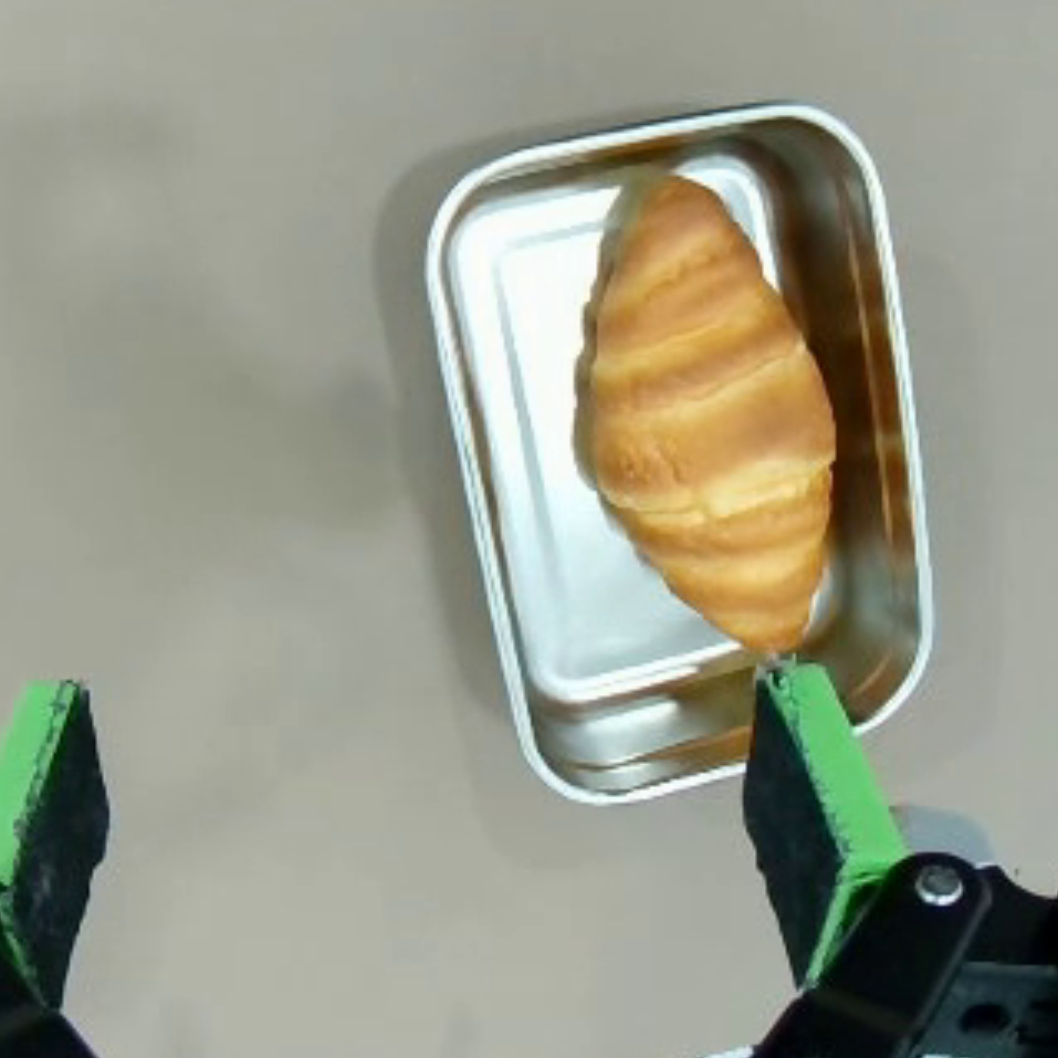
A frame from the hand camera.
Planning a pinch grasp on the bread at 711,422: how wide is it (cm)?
7.0cm
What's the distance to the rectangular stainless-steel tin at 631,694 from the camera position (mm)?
377mm
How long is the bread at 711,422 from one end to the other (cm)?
11.4cm
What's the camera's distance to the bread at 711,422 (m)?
0.320m
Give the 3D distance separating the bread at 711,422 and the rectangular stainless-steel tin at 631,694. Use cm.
10.8cm
